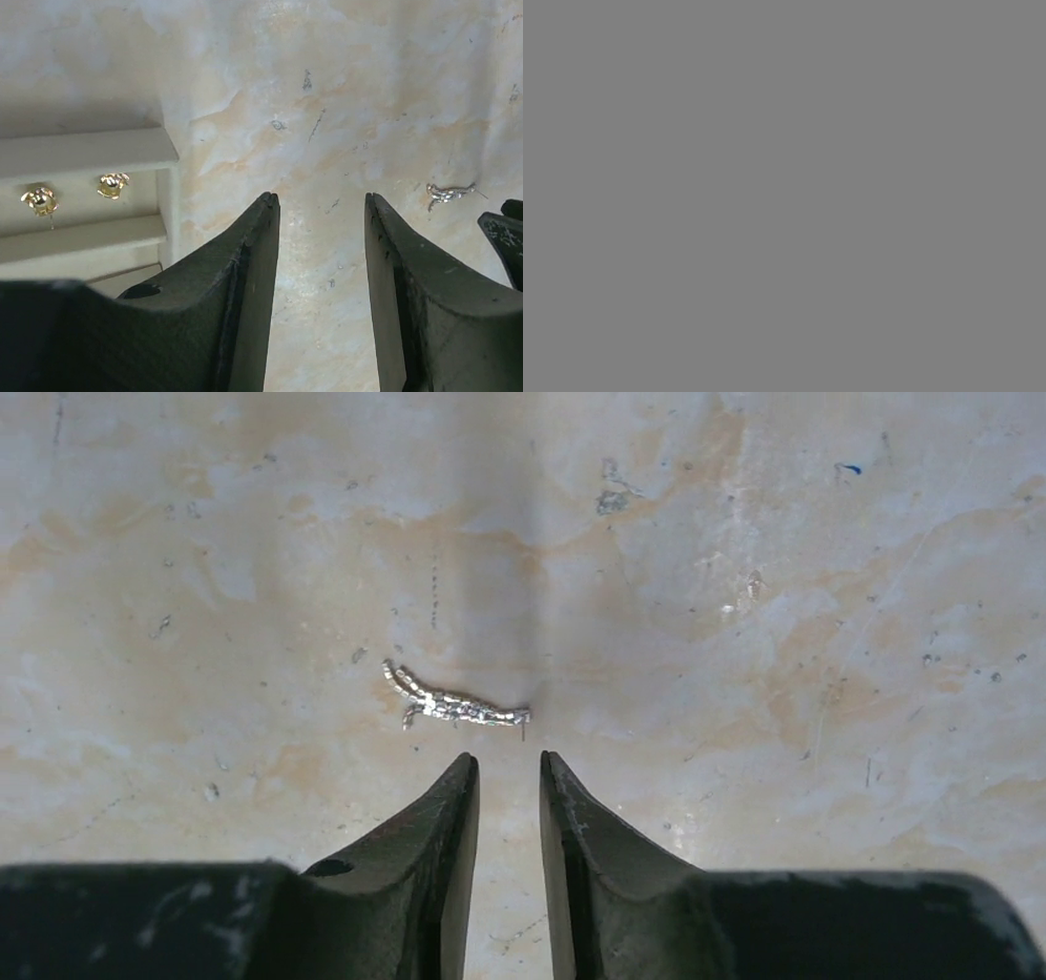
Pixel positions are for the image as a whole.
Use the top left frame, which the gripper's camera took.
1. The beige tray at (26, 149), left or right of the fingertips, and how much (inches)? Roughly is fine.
Left by 4 in
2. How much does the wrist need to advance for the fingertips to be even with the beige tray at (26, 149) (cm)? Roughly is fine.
2 cm
